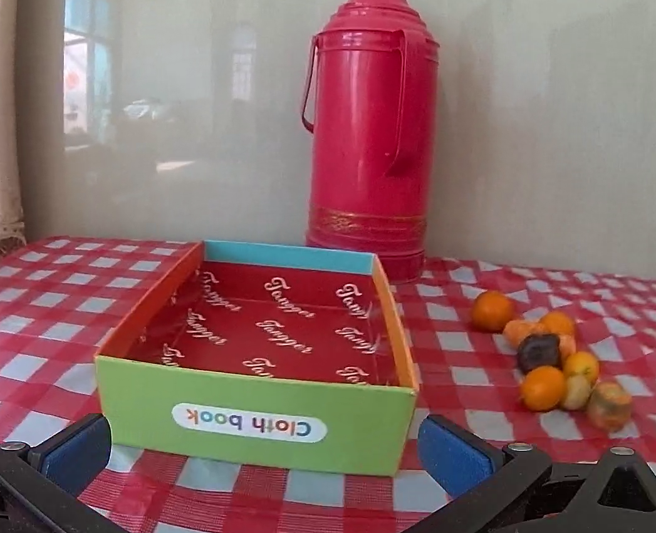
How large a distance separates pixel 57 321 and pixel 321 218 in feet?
1.011

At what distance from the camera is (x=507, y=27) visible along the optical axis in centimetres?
59.0

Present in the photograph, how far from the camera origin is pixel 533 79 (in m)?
0.612

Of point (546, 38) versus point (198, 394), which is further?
point (546, 38)

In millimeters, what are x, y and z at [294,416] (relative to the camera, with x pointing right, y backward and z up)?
(-15, -218, -72)

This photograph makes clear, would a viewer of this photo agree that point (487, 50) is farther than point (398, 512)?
Yes

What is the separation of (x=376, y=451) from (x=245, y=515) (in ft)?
0.241

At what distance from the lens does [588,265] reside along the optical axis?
68.6 cm

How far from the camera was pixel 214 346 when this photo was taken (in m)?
0.354

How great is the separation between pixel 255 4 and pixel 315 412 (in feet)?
1.916

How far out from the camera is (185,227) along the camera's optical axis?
2.219 ft

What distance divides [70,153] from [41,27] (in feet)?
0.751

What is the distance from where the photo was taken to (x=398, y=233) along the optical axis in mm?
525

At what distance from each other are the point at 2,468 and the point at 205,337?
0.299 m

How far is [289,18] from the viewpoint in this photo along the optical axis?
594 mm

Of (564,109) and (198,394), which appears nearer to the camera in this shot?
(198,394)

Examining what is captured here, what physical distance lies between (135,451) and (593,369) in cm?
32.3

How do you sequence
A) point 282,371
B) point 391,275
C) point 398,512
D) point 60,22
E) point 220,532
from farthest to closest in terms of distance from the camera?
point 60,22 > point 391,275 > point 282,371 > point 398,512 > point 220,532

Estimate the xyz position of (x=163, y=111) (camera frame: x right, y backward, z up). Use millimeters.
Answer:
(-233, -629, 230)

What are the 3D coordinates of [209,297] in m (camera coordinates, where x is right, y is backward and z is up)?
(-0.114, -0.443, -0.030)

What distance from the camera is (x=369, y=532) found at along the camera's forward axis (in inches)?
7.69

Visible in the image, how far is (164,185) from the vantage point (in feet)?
2.160

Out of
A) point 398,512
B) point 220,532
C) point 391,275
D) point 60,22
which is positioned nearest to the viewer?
point 220,532
